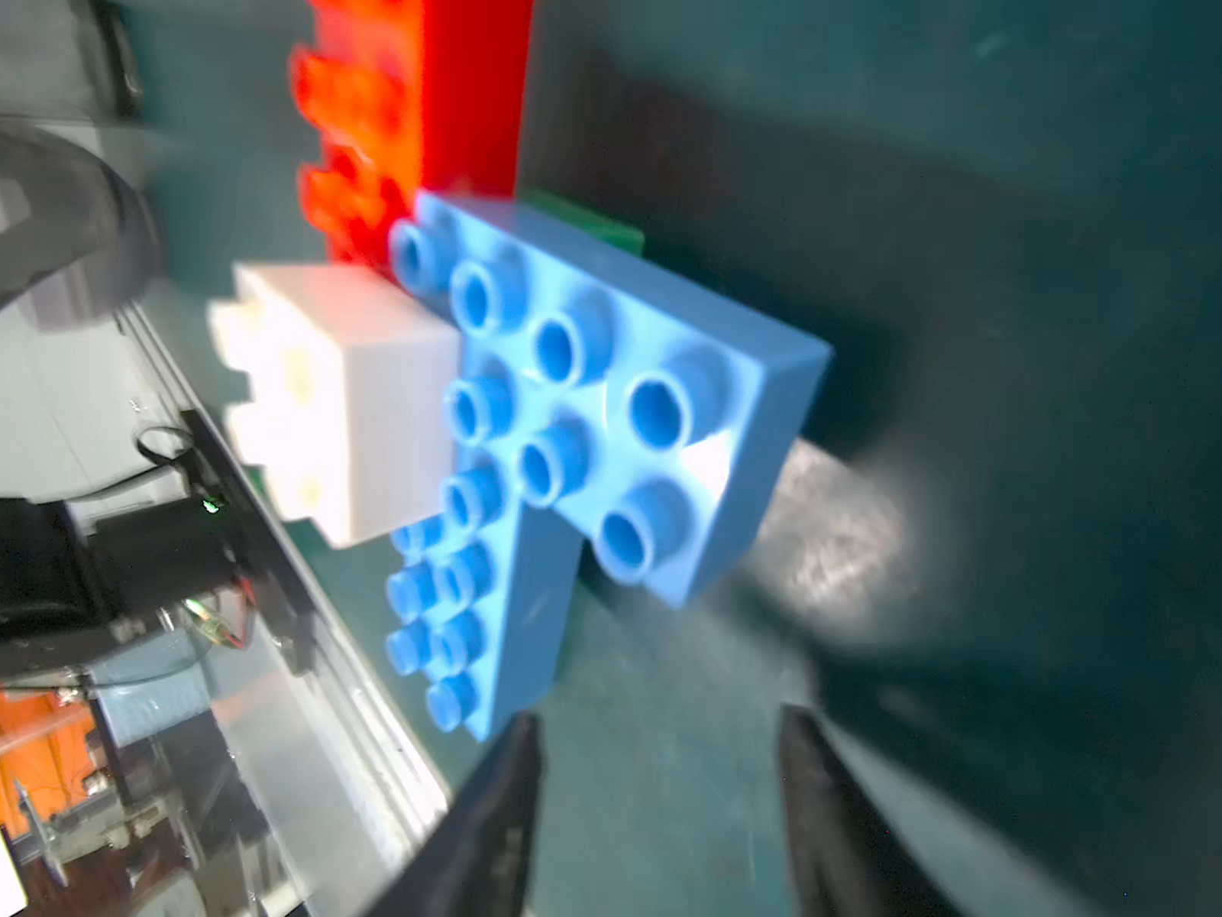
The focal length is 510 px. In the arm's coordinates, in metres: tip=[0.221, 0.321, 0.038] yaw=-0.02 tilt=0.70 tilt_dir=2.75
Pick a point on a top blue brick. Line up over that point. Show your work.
Top blue brick: at (635, 393)
Where the gripper would land: (739, 670)
Gap right in the picture ≈ 0.005 m (as if seen from straight overhead; perspective puts the point's pixel left of the landing spot)
Gap up in the picture ≈ 0.063 m
Picture right, in the arm's axes = (cos(yaw), sin(yaw)) = (cos(-0.02), sin(-0.02)) = (1.000, -0.020)
Picture up, in the arm's axes = (-sin(yaw), cos(yaw)) = (0.020, 1.000)
Move = gap right × picture right + gap up × picture up = 0.005 × (1.000, -0.020) + 0.063 × (0.020, 1.000) = (0.006, 0.063) m
New position = tip + move = (0.221, 0.321) + (0.006, 0.063) = (0.227, 0.384) m
Distance to move = √(0.006² + 0.063²) = 0.063 m
Lined up before the move (within 0.02 m)? 0.063 ≥ 0.02, so no
